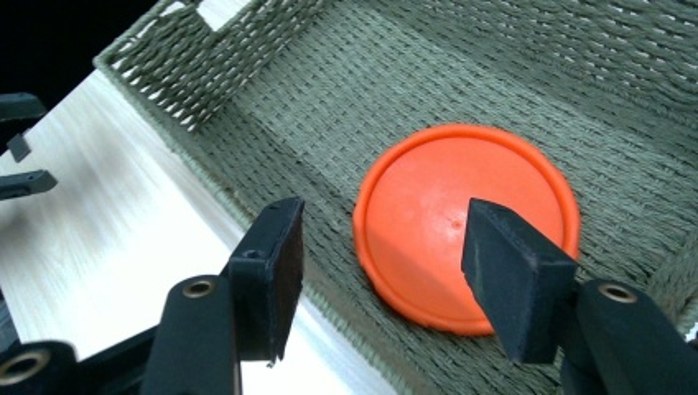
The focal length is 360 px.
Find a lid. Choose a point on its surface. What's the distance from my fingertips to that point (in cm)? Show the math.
Where the fingertips would meet: pixel (376, 218), depth ≈ 11.2 cm
Lid: pixel (428, 204), depth ≈ 26.5 cm
Ahead = object depth - fingertip depth = 26.5 - 11.2 = 15.3 cm
Right of the fingertips ≈ 5.1 cm
Down from the fingertips ≈ -0.1 cm
Straight-line distance = sqrt(ahead^2 + right^2 + down^2) = sqrt(15.3^2 + 5.1^2 + (-0.1)^2) = 16.1 cm
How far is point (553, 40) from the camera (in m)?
0.275
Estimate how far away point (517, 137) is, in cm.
28.1
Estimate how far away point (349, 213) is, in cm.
29.6
